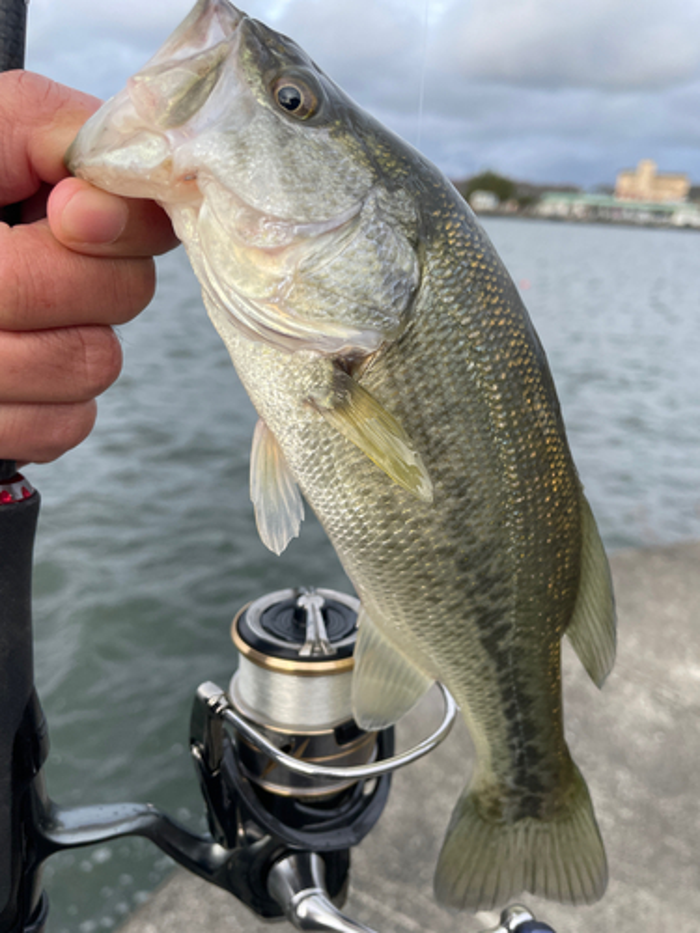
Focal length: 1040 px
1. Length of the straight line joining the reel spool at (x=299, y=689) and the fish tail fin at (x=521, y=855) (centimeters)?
~8.8 cm
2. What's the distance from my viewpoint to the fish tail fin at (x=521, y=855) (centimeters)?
~31.0 cm
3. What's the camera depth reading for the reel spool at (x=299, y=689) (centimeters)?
~28.8 cm
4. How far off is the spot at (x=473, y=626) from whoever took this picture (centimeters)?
~28.4 cm
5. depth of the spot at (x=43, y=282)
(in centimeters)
~22.5 cm
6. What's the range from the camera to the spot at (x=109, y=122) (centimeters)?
~22.1 cm
